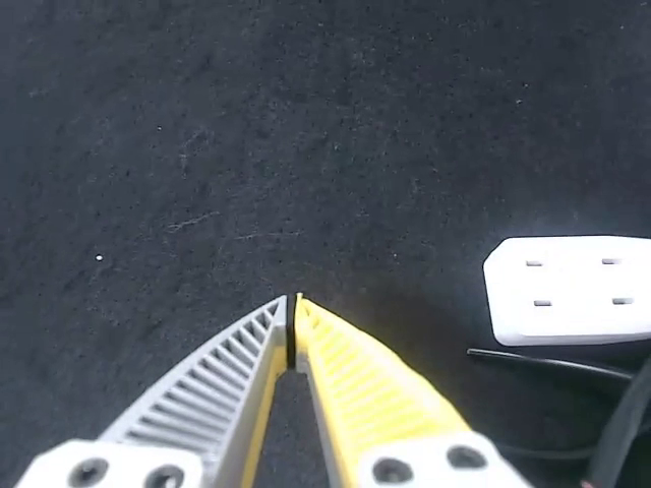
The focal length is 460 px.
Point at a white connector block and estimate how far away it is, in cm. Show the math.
Location: (559, 290)
Edge pixels: (566, 237), (568, 344)
Apparent size = √((568 − 566)² + (344 − 237)²) = 107 px
Physical size ≈ 3.1 cm
Distance = focal length × physical size ÷ apparent size = 460 × 3.1 ÷ 107 = 13.3 cm
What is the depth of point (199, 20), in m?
0.209
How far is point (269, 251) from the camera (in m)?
0.172
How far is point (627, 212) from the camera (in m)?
0.155
